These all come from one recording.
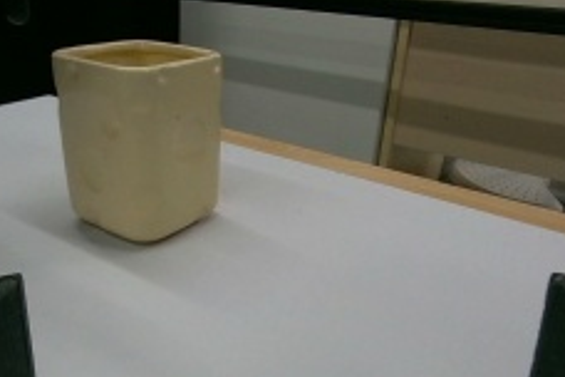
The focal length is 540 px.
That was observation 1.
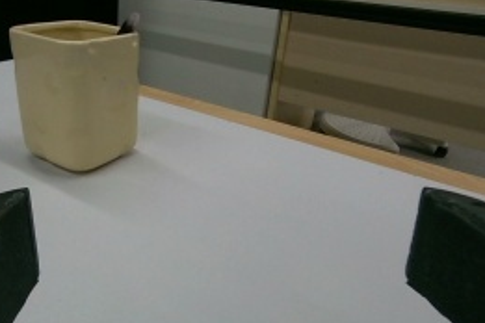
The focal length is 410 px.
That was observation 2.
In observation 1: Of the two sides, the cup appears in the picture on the left.
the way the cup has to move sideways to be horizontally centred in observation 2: right.
